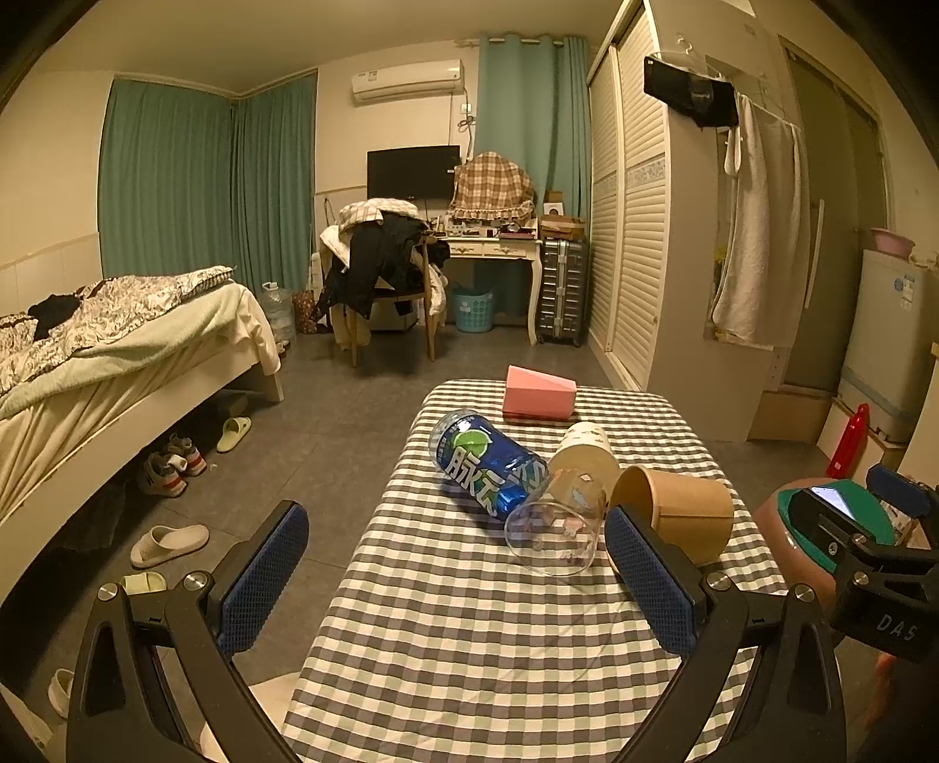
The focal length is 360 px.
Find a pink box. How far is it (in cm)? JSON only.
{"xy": [533, 393], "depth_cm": 45.3}
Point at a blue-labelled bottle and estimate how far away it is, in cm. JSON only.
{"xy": [500, 472], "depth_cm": 28.3}
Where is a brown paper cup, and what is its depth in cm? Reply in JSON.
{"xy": [689, 512], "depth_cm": 20.8}
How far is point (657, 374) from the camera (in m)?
1.19
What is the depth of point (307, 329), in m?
2.60
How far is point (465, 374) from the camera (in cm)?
188.5
